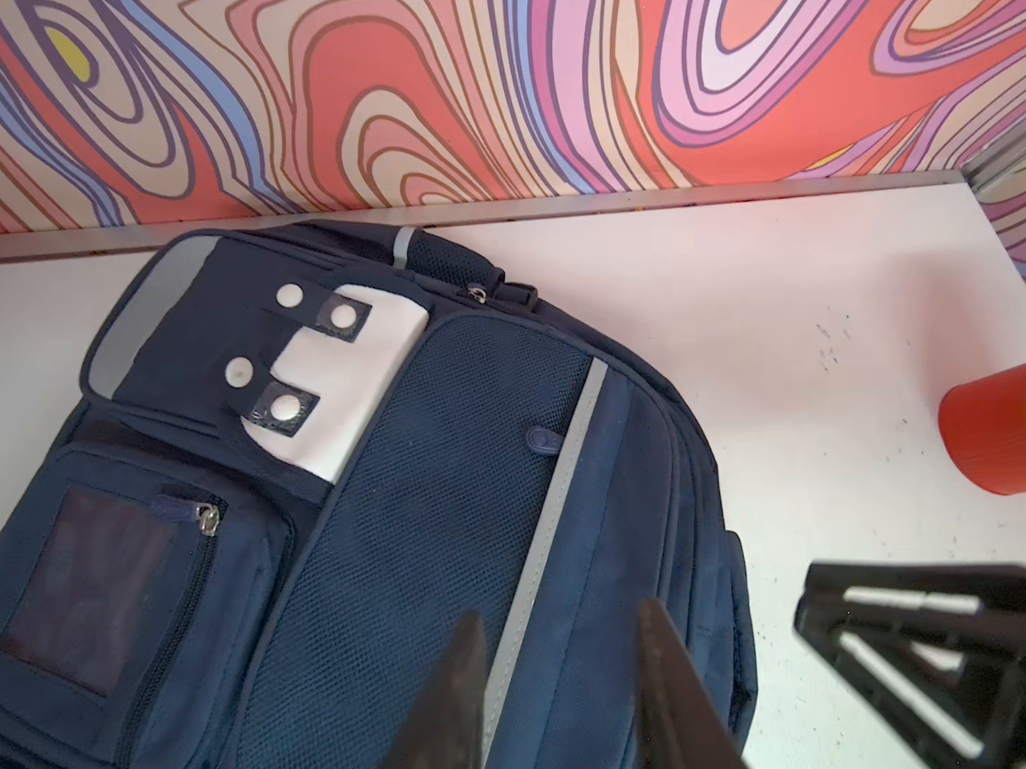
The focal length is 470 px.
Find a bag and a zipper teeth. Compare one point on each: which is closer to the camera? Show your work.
Bag: at (356, 449), depth ≈ 23.7 cm
Zipper teeth: at (156, 672), depth ≈ 21.1 cm
Depths: 21.1 < 23.7
Closer to the camera: zipper teeth
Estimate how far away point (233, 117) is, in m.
0.35
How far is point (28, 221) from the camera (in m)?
0.39
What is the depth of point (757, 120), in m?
0.48
